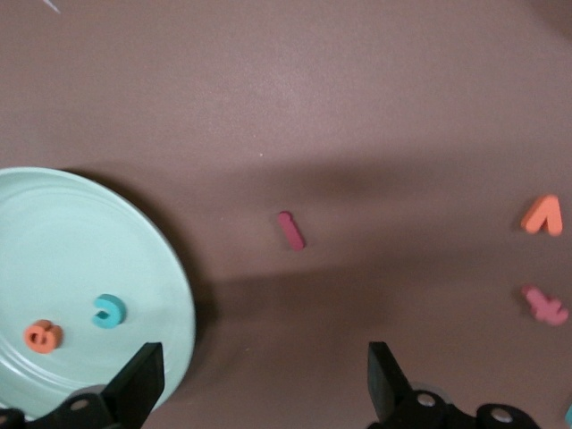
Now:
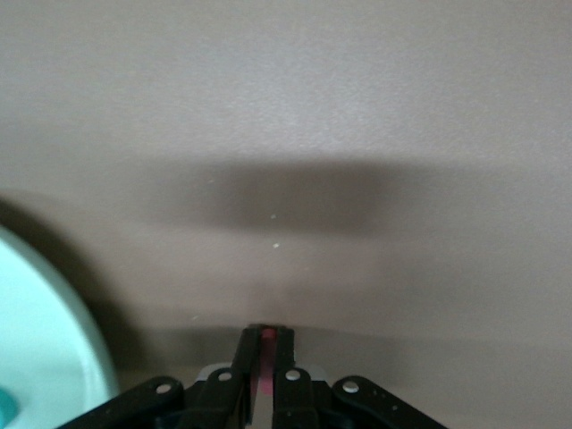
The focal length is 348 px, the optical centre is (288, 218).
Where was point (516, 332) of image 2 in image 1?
[432, 173]
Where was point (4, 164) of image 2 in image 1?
[80, 146]
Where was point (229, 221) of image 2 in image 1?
[227, 146]
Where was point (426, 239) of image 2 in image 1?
[355, 124]
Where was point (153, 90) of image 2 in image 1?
[160, 74]
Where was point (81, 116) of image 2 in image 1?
[120, 103]
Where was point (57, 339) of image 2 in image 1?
[138, 250]
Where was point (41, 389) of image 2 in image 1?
[136, 288]
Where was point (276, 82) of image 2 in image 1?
[233, 48]
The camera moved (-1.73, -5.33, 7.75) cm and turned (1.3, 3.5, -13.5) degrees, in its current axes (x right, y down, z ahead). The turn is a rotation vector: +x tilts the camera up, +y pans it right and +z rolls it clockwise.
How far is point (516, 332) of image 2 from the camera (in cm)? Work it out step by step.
Same point in image 1: (432, 173)
Lens distortion: small
Corrected for the turn = (432, 173) rotated by (-1.3, -3.5, 13.5) degrees = (413, 213)
Disparity in y = 213 - 332 = -119 px
Pixels from centre = 213 - 218 = -5 px
Depth = (focal length * move down - pixels from centre * move ahead) / disparity = (348 * (-5.33) - (-5) * 7.75) / (-119) = (-1854.84 - (-38.75)) / (-119) = -1816.09 / (-119) = 15.3 cm
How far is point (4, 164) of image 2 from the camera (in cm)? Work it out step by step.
Same point in image 1: (80, 146)
Lens distortion: small
Corrected for the turn = (80, 146) rotated by (-1.3, -3.5, 13.5) degrees = (74, 101)
Disparity in x = 74 - 4 = 70 px
Pixels from centre = 74 - 288 = -214 px
Depth = (focal length * move right - pixels from centre * move ahead) / disparity = (348 * (-1.73) - (-214) * 7.75) / 70 = (-602.04 - (-1658.5)) / 70 = 1056.46 / 70 = 15.1 cm
